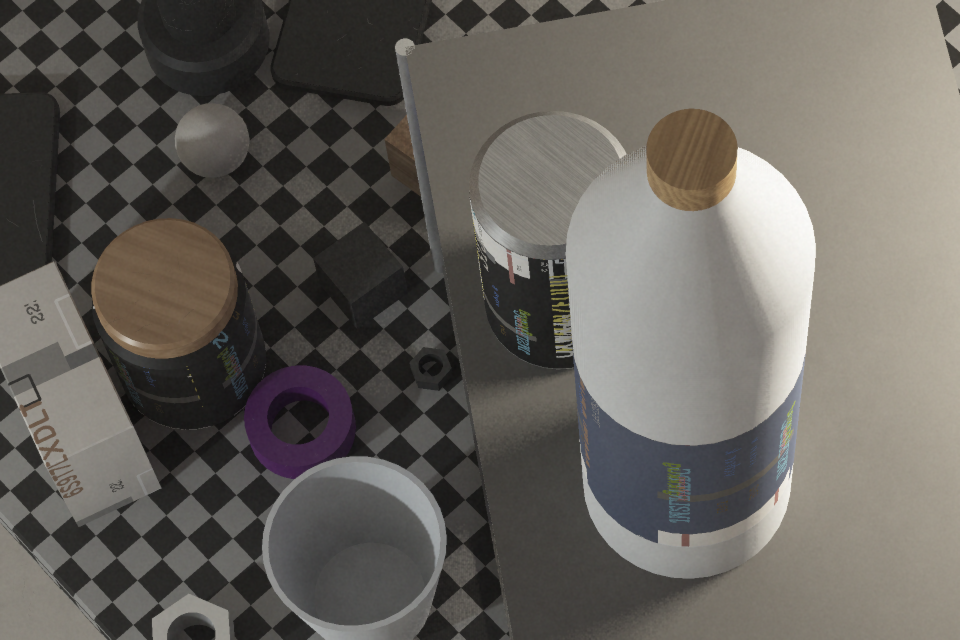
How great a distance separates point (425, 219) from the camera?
1507 mm

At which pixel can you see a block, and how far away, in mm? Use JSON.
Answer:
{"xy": [361, 275], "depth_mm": 1526}

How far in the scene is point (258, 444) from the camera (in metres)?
1.507

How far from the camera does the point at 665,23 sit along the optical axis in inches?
52.78

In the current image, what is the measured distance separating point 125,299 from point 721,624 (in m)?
0.379

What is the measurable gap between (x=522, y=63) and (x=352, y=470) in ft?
0.753

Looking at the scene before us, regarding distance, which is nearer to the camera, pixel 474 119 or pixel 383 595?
pixel 474 119

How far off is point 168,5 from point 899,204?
0.446 m

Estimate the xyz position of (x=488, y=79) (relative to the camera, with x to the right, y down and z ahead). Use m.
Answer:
(0.004, -0.109, 1.334)

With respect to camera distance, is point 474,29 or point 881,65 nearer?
point 881,65

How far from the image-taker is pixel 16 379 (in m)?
1.454

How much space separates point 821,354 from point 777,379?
0.681 feet

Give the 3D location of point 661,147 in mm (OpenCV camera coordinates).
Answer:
(60, -57, 968)

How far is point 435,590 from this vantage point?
4.724 ft

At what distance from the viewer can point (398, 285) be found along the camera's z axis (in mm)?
1541

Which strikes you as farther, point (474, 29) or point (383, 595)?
point (474, 29)

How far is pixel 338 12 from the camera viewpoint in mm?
1618

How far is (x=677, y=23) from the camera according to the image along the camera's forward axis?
1340 mm
